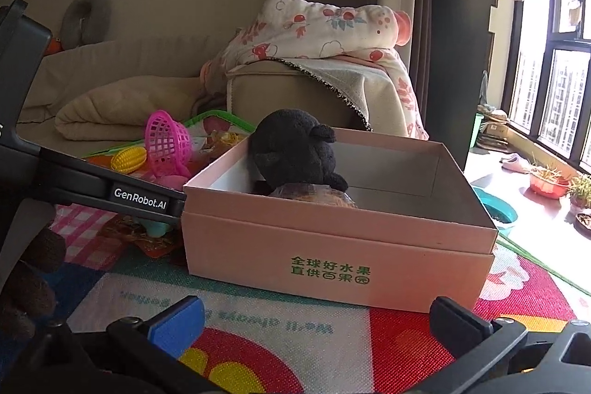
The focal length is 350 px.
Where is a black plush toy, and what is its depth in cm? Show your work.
Location: (288, 146)
Endpoints: (249, 148), (332, 151)
Size in the image = √((332 − 249)² + (151 − 148)²) = 83 px
Actual size ≈ 7.5 cm
Distance from the camera = focal length × actual size / size in the image = 350 × 7.5 / 83 = 31.6 cm
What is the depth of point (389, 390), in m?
0.161
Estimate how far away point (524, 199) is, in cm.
187.3
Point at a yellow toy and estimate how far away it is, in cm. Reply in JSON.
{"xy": [131, 158], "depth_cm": 38.2}
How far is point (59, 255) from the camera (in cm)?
16.8
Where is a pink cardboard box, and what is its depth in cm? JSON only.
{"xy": [417, 237], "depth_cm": 19.1}
